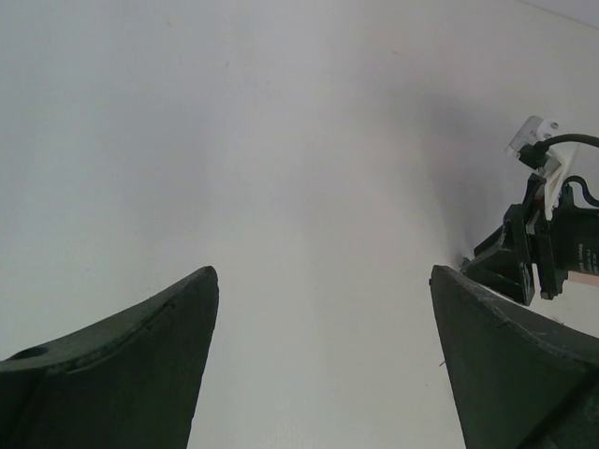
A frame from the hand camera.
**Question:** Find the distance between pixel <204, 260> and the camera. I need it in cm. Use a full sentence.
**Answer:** The distance from the camera to pixel <204, 260> comes out to 37 centimeters.

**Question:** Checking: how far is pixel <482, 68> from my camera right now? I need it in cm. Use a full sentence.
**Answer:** Pixel <482, 68> is at a depth of 55 centimeters.

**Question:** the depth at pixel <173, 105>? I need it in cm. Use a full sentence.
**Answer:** From the lens, pixel <173, 105> is about 40 centimeters away.

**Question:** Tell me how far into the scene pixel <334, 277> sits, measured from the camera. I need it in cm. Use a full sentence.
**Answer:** The distance from the camera to pixel <334, 277> comes out to 39 centimeters.

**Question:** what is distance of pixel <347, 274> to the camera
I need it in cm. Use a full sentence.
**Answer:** From where the picture was taken, pixel <347, 274> is about 40 centimeters away.

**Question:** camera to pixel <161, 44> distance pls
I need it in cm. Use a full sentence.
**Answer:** The camera is separated from pixel <161, 44> by 42 centimeters.

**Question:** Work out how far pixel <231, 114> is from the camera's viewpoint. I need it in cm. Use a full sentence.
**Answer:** In this image, the depth of pixel <231, 114> is roughly 42 centimeters.

